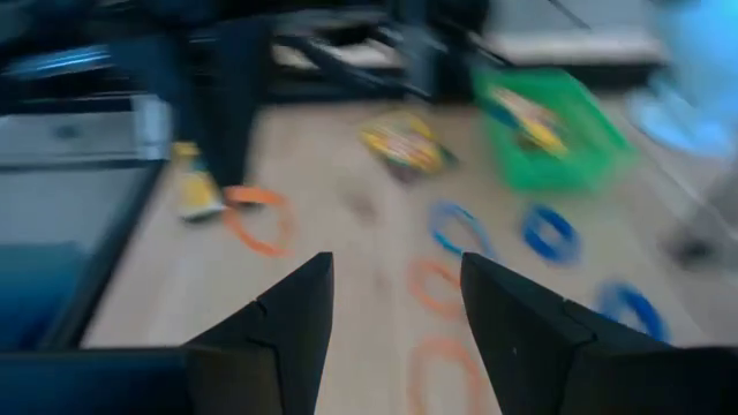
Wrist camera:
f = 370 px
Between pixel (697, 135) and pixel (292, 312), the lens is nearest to pixel (292, 312).
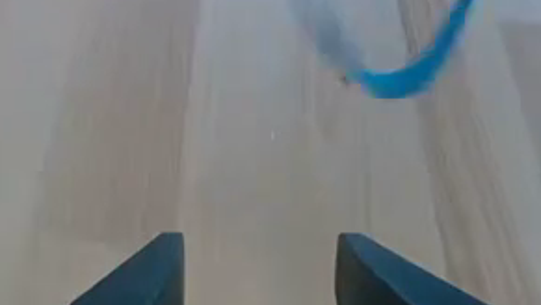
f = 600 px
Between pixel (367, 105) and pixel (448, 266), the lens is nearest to pixel (448, 266).
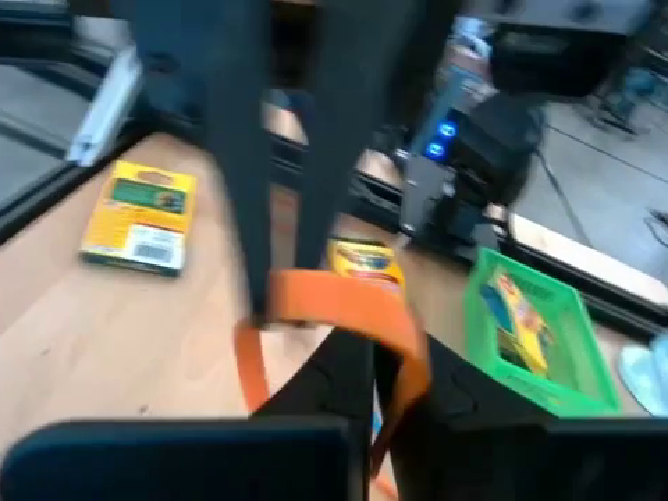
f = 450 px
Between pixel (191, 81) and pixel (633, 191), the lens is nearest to pixel (191, 81).
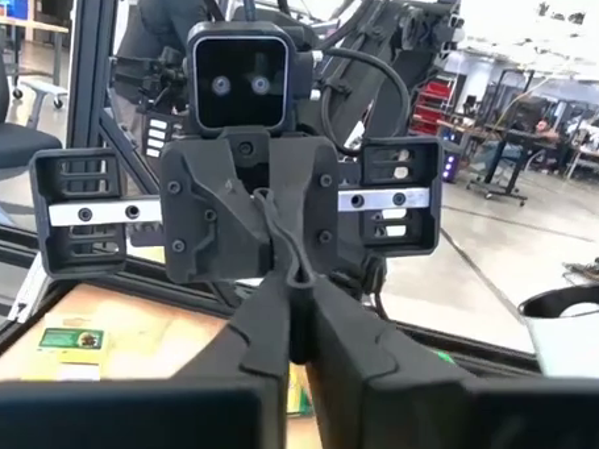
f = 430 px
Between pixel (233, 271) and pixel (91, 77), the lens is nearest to pixel (233, 271).
